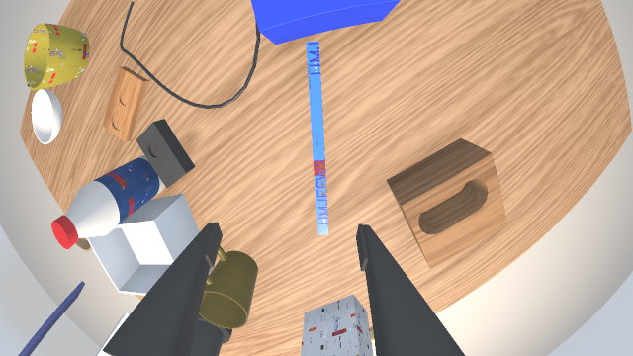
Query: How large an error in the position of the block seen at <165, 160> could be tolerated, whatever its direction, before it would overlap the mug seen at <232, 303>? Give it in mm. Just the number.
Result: 81
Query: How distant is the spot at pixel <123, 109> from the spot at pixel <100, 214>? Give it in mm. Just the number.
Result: 149
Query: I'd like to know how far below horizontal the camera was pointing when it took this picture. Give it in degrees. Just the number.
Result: 70
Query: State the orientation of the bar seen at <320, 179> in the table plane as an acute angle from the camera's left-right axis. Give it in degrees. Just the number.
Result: 87
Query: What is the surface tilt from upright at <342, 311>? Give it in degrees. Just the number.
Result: 0
